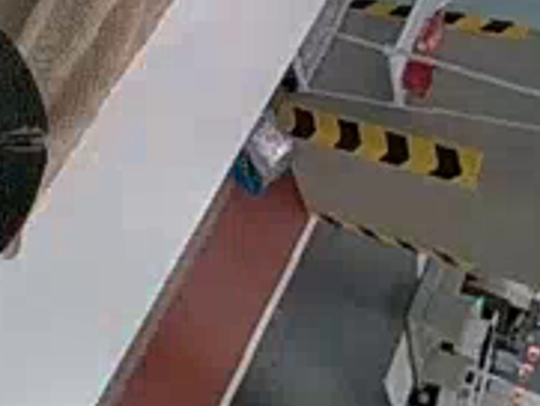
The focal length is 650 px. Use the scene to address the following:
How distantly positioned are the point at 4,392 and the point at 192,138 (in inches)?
8.91

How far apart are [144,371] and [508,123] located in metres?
1.520

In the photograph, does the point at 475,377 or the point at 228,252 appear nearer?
the point at 228,252

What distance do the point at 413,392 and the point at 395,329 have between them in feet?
9.489

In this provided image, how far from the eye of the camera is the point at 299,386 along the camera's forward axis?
399.8 centimetres

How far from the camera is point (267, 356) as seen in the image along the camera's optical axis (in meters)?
3.371

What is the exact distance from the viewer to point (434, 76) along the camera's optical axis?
2.428 m

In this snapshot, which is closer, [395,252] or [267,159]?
[267,159]

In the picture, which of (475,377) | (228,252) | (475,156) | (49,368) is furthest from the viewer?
(475,377)

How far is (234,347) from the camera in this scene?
298.9cm

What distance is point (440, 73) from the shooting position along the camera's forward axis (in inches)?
95.69

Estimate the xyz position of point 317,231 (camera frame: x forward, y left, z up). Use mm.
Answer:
(3513, -256, -145)

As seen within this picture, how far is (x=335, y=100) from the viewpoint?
2461mm

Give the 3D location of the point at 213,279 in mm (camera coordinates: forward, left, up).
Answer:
(2608, 224, -295)

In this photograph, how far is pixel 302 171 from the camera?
278.3 centimetres

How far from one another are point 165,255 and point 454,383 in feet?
28.093

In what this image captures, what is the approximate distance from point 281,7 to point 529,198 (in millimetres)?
1827

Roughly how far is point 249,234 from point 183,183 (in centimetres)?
222.9

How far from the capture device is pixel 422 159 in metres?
2.313

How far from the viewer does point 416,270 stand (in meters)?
6.380

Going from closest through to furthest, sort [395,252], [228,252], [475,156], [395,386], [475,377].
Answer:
[475,156] → [228,252] → [395,252] → [395,386] → [475,377]

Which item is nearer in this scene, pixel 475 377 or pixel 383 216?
pixel 383 216

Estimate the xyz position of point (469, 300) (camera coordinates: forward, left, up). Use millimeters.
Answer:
(7467, -2255, -1078)
